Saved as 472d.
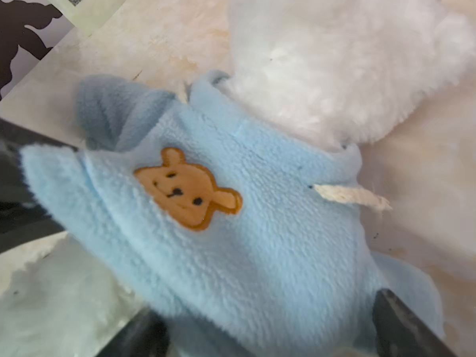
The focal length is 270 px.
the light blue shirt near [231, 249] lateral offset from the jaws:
1.2 cm to the left.
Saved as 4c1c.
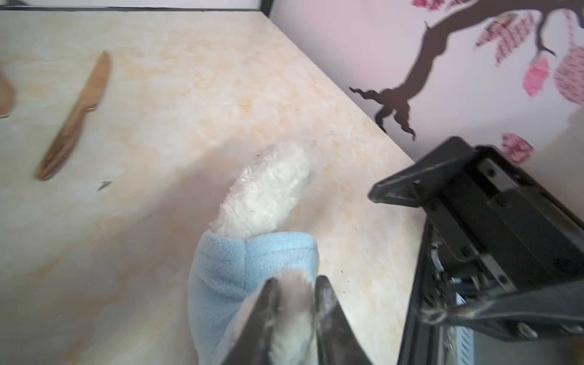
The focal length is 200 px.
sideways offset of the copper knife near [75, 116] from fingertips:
26.4 cm to the left.
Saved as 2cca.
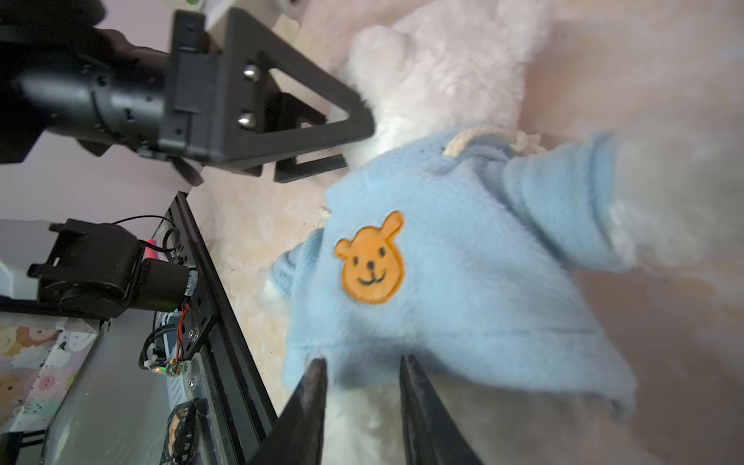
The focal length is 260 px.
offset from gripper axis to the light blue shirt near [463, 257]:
3.8 cm to the right / 3.4 cm up.
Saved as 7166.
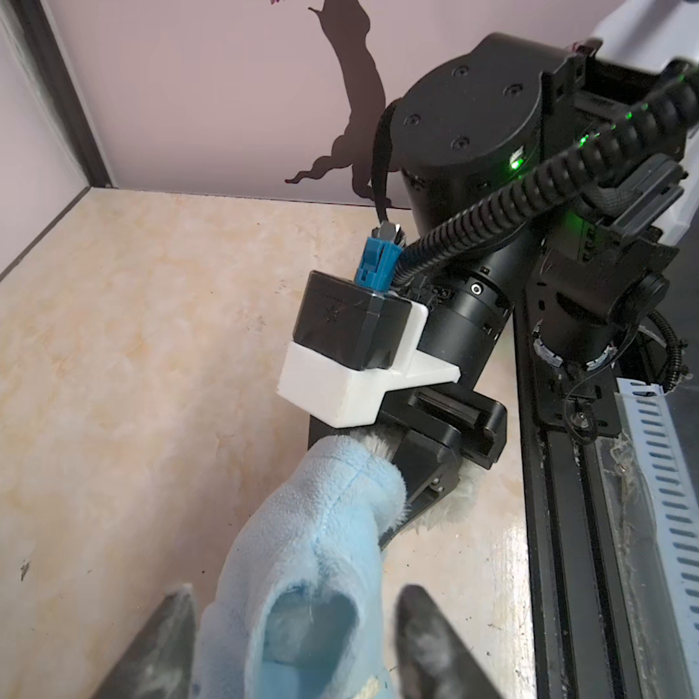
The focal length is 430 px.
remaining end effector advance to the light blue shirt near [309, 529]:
5.0 cm.
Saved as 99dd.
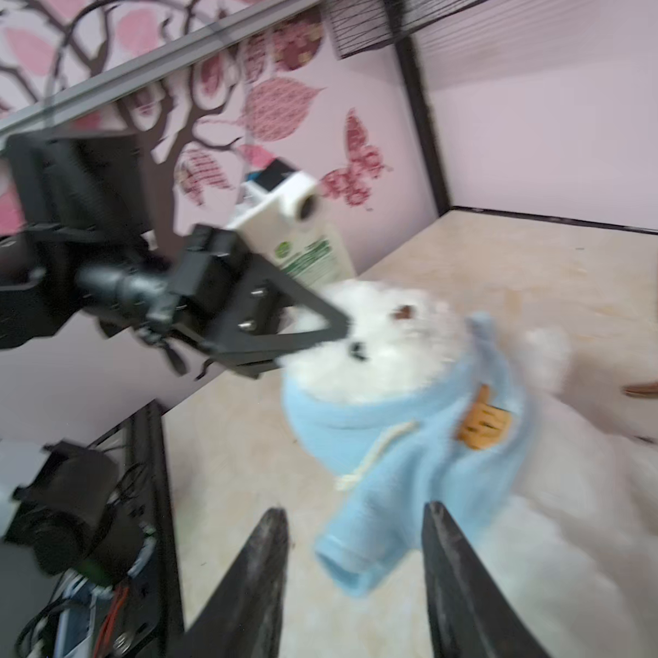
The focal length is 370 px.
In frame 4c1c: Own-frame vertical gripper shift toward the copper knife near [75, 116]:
Up.
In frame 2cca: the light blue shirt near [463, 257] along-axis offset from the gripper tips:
1.7 cm.
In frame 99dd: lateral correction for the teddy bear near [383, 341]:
Right.
